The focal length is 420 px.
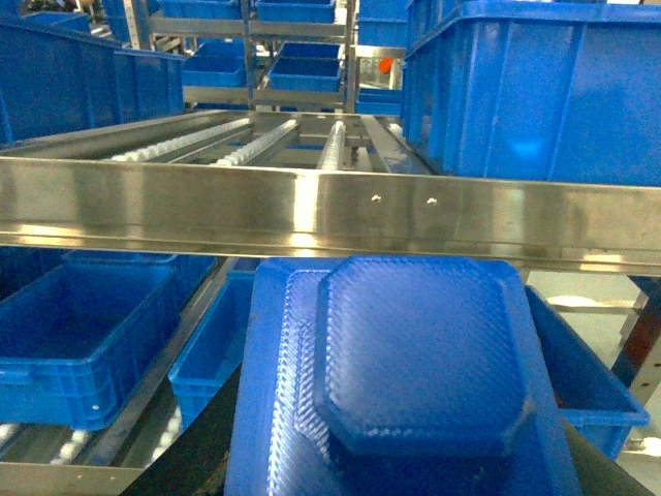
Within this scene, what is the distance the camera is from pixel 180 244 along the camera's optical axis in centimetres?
46.3

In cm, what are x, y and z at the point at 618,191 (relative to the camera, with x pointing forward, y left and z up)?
(41.3, -27.6, 6.7)

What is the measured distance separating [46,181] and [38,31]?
337mm

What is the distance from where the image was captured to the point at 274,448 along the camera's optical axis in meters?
0.061

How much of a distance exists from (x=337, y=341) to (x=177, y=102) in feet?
4.359

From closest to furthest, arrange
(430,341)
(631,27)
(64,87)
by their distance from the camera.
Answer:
(430,341), (631,27), (64,87)

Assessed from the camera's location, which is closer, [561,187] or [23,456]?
[561,187]

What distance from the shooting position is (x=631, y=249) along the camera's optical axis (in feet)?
1.461

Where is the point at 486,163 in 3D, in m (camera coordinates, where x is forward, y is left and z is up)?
(0.424, -0.149, 0.097)

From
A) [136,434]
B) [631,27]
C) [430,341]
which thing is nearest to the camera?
[430,341]

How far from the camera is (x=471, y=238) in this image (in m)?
0.440

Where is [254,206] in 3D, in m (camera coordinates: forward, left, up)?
(0.440, 0.090, 0.056)

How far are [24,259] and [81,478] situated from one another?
2.386 feet

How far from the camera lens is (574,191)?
1.353 ft

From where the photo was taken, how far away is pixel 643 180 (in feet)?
1.409

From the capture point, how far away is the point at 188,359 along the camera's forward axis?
0.763 metres

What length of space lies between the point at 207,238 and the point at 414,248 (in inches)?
8.92

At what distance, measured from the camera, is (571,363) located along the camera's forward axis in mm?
891

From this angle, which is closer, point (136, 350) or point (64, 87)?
point (64, 87)

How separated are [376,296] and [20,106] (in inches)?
29.03

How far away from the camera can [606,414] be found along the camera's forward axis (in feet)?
2.311

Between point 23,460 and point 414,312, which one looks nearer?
point 414,312

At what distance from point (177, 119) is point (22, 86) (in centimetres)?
38.7
